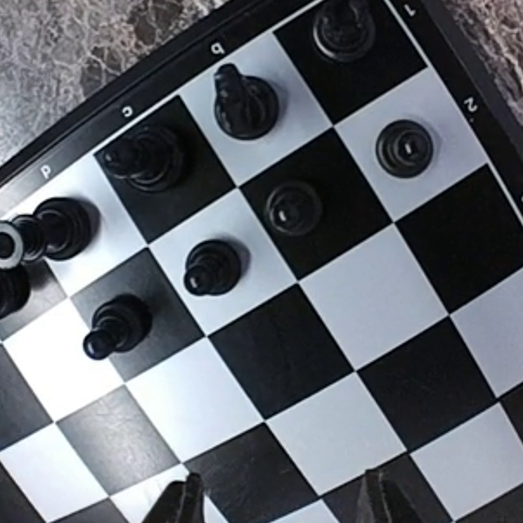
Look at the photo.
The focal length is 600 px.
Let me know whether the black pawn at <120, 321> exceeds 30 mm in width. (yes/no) no
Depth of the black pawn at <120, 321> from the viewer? 16.5 cm.
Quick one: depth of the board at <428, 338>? About 16.5 cm.
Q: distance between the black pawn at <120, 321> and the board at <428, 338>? It comes to 8.9 cm.
